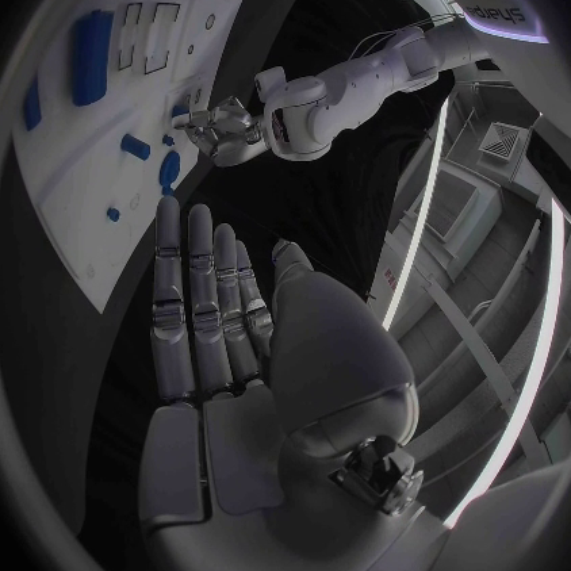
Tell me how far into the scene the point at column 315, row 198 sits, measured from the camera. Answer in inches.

Its depth is about 39.6 in.

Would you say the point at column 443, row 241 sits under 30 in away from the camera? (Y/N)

N

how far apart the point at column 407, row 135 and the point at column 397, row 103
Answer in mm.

Approximately 211 mm.

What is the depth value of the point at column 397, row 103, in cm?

About 85.2 cm from the camera.

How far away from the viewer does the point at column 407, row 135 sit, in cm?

Its depth is about 96.0 cm.

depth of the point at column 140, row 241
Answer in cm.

Somewhere near 29.2 cm.

